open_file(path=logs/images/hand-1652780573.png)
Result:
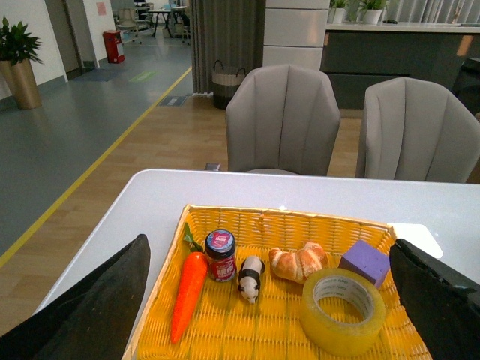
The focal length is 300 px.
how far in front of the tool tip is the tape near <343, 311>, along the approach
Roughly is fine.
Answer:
Roughly 9 in
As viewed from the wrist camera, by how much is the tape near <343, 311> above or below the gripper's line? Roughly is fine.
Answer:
Down: 13 in
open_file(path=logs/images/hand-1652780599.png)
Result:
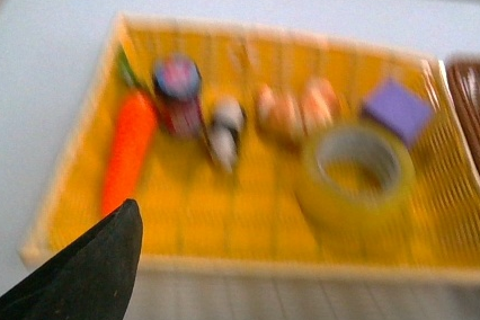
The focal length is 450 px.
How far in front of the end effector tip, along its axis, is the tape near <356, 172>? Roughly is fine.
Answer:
Roughly 12 in
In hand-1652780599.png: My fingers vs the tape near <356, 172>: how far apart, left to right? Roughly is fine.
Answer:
Right: 3 in
